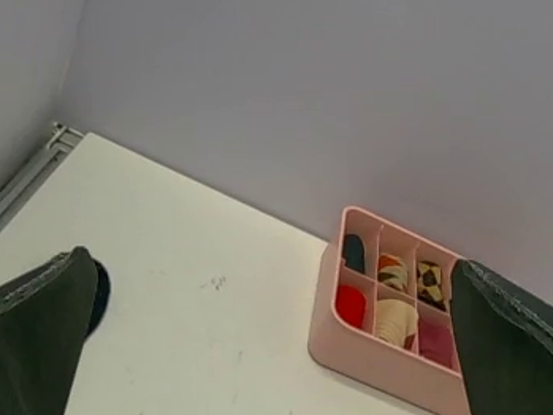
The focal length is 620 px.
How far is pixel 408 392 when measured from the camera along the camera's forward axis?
2.432 ft

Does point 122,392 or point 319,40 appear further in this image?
point 319,40

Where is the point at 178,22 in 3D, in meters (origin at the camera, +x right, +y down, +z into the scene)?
(-0.123, -0.233, 0.780)

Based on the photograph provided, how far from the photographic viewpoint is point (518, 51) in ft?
2.377

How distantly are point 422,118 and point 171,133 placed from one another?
1.134 feet

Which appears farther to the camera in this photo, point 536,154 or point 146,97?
point 146,97

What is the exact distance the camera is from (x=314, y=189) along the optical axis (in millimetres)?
889

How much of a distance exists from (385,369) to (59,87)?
563 millimetres

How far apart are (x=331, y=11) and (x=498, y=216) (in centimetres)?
37.0

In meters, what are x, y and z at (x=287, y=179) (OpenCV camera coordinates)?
(0.016, -0.040, 0.888)

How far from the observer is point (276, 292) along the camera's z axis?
2.637 ft

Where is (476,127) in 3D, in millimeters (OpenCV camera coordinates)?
(258, -103, 790)

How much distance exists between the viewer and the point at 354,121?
817 millimetres

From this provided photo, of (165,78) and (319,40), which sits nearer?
(319,40)

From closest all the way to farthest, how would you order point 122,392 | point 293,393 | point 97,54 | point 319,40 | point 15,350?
point 15,350, point 122,392, point 293,393, point 319,40, point 97,54

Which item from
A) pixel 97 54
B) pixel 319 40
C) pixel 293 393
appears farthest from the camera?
pixel 97 54

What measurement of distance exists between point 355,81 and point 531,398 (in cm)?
71.4

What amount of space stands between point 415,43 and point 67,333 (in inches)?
26.87

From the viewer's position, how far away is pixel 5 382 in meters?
0.107

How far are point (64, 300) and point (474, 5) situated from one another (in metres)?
0.683

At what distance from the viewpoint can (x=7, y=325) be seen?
107mm

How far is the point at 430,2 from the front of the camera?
71.0 centimetres

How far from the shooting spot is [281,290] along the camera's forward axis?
0.811 metres
